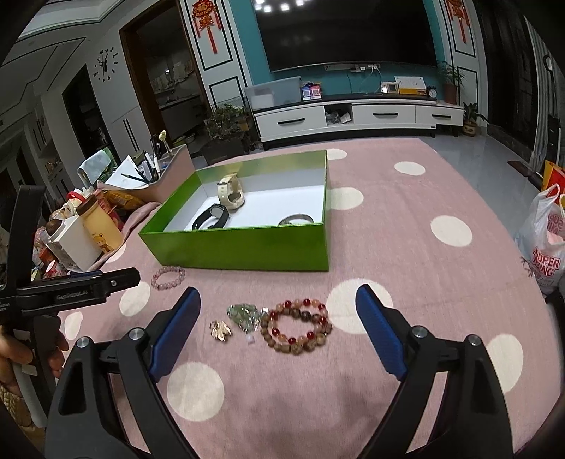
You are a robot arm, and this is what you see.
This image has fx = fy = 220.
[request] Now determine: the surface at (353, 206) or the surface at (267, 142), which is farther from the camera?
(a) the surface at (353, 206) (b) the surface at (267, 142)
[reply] b
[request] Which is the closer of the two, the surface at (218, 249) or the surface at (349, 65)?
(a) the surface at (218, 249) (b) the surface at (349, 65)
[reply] a
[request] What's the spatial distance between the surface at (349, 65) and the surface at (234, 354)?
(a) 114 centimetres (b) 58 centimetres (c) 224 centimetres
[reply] c
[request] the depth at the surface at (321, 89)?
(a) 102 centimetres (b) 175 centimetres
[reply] b
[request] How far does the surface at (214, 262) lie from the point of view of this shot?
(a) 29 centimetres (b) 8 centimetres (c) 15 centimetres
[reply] a
